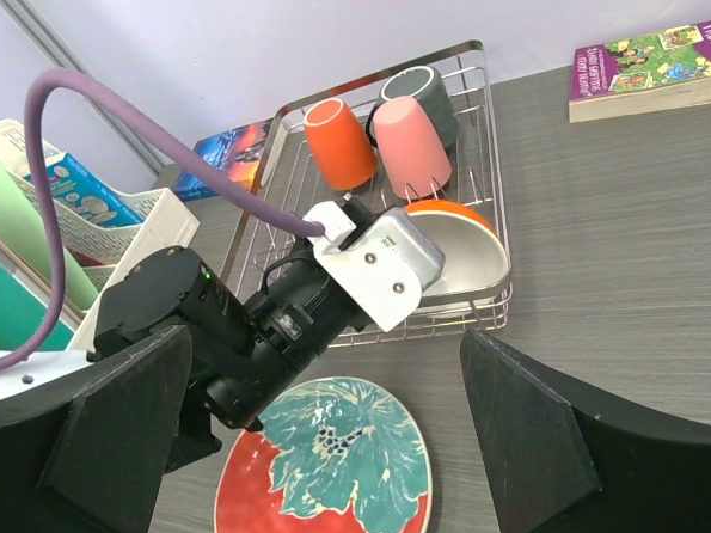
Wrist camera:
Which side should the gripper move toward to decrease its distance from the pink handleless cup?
Right
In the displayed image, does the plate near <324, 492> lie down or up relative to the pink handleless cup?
Down
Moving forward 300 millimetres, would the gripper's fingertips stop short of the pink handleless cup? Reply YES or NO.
YES
